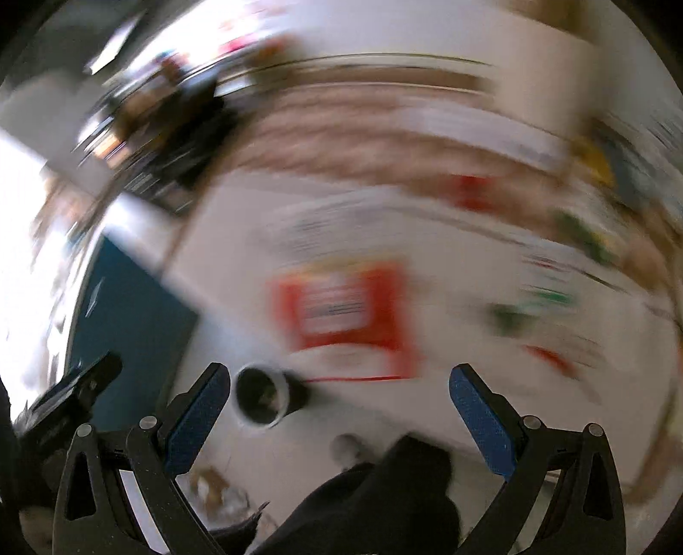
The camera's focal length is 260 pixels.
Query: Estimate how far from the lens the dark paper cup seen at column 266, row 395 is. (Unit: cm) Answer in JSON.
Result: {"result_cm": 100.4}
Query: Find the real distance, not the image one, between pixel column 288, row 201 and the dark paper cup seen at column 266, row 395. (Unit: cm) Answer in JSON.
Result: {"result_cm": 91.6}
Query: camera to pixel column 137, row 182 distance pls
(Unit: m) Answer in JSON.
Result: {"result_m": 0.632}
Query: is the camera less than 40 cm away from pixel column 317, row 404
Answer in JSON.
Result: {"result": false}
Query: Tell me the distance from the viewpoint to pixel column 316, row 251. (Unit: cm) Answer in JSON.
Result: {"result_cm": 32.2}
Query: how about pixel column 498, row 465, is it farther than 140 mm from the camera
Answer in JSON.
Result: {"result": false}
